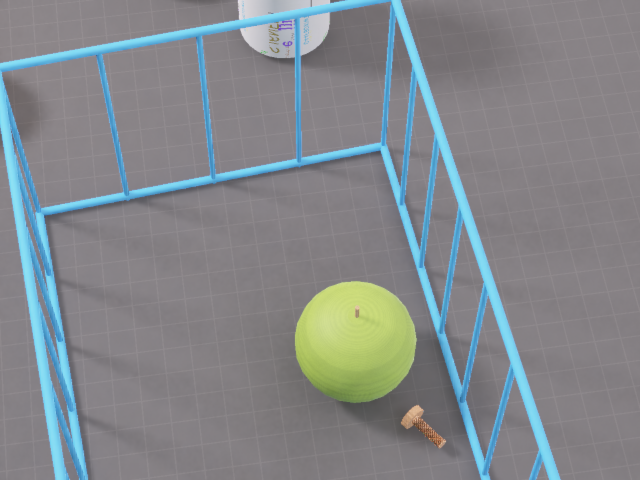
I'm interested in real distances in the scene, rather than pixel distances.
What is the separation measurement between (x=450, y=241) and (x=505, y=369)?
0.09 meters

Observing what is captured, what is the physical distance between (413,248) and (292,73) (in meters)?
0.16

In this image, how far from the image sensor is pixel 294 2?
3.129ft

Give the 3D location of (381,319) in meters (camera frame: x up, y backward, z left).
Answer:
(-0.044, -0.841, -0.034)

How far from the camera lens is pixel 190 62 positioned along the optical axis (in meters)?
1.01

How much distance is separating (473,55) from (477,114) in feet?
0.16

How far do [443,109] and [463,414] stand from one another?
219 millimetres

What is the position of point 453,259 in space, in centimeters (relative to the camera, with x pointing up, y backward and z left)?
(-1.1, -82.2, -7.3)

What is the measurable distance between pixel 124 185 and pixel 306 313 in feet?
0.52

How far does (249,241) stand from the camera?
0.94m

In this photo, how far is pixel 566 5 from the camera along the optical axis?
1.03 metres

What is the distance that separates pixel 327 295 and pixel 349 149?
144mm

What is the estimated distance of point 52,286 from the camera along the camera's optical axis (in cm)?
91.5

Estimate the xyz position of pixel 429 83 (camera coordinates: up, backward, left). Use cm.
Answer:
(10.4, -100.0, -7.2)

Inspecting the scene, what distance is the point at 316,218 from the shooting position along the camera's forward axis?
3.106 ft

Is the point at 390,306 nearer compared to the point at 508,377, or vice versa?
the point at 508,377

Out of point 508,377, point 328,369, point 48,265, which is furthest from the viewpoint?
point 48,265

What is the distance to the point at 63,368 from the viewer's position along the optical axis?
2.912ft

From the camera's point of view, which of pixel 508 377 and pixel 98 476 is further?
pixel 98 476

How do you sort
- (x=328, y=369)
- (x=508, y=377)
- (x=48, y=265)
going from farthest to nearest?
(x=48, y=265)
(x=328, y=369)
(x=508, y=377)

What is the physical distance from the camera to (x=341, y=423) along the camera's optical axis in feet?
2.88

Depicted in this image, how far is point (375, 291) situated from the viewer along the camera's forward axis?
2.802 ft

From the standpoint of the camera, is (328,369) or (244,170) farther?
(244,170)
